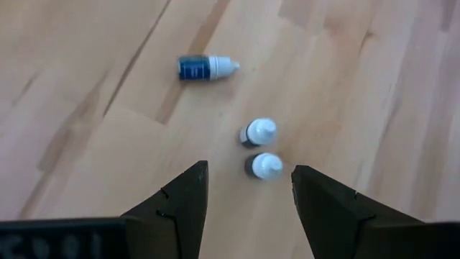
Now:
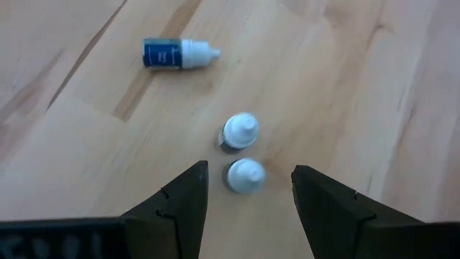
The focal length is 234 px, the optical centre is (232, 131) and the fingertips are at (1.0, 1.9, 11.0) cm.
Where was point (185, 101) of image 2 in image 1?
[212, 107]
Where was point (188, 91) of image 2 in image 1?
[214, 98]
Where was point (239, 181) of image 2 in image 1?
[265, 170]
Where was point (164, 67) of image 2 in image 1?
[195, 79]
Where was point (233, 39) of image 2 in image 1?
[248, 51]
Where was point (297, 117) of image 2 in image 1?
[303, 116]
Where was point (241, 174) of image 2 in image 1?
[266, 165]
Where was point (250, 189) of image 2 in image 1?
[273, 176]
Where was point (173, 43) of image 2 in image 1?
[202, 60]
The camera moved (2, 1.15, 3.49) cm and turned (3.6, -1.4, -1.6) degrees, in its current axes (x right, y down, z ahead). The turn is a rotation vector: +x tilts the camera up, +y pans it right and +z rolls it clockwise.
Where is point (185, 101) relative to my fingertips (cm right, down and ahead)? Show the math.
In image 1: (212, 107)
Lens distortion: small
With the camera's turn undone = (212, 107) rotated by (-3.6, 1.4, 1.6) degrees = (218, 121)
Disparity in x = 218 - 185 = 33 px
Pixels from centre = 218 - 232 = -14 px
Depth = (focal length · move right - pixels from centre · move ahead) / disparity = (234 · 2 - (-14) · 3.49) / 33 = (468 - (-48.86)) / 33 = 516.86 / 33 = 15.7 cm
Right of the camera = (x - centre x) · depth / focal length = (185 - 232) · 15.7 / 234 = -3.2 cm
Down from the camera = (y - centre y) · depth / focal length = (101 - 131) · 15.7 / 234 = -2.0 cm
Offset = (right, down, depth) - fingertips = (-3.2, -2.0, 15.7) - (1.0, 1.9, 11.0) = (-4.2, -3.9, 4.7) cm
If I closed now, would that point be between the fingertips? no
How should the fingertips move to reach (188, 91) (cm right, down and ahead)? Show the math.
In image 1: (214, 98)
Lens distortion: small
With the camera's turn undone = (214, 98) rotated by (-3.6, 1.4, 1.6) degrees = (221, 113)
Disparity in x = 221 - 188 = 33 px
Pixels from centre = 221 - 232 = -11 px
Depth = (focal length · move right - pixels from centre · move ahead) / disparity = (234 · 2 - (-11) · 3.49) / 33 = (468 - (-38.39)) / 33 = 506.39 / 33 = 15.3 cm
Right of the camera = (x - centre x) · depth / focal length = (188 - 232) · 15.3 / 234 = -2.9 cm
Down from the camera = (y - centre y) · depth / focal length = (91 - 131) · 15.3 / 234 = -2.6 cm
Offset = (right, down, depth) - fingertips = (-2.9, -2.6, 15.3) - (1.0, 1.9, 11.0) = (-3.9, -4.5, 4.3) cm
If I closed now, would that point be between the fingertips? no
